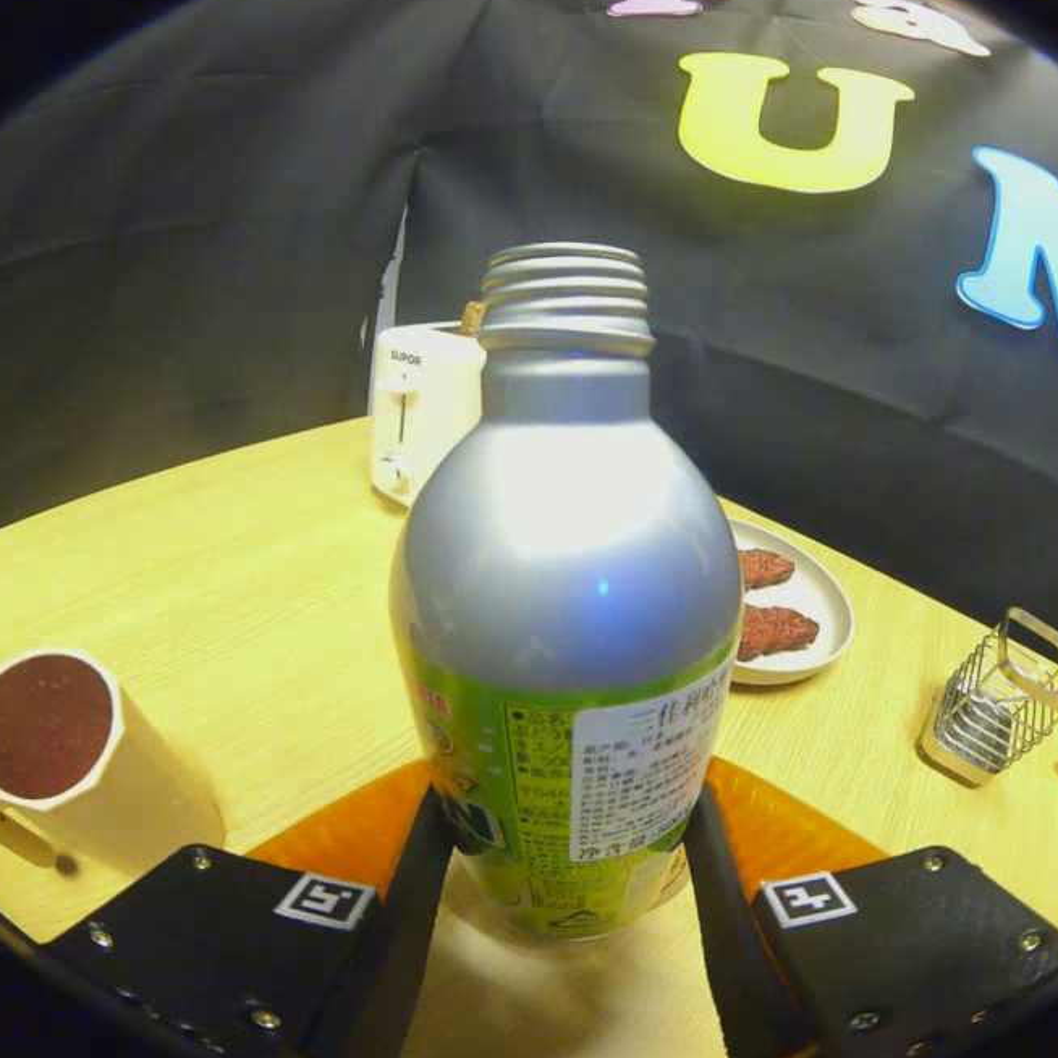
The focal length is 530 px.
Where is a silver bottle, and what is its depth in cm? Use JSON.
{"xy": [565, 565], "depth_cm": 7.2}
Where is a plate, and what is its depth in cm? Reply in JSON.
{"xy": [824, 605], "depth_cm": 37.6}
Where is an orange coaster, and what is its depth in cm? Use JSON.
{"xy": [338, 837], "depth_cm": 9.3}
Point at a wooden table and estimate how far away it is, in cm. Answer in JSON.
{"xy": [249, 597], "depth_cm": 34.6}
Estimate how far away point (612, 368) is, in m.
0.08
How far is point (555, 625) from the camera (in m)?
0.07
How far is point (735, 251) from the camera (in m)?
0.54
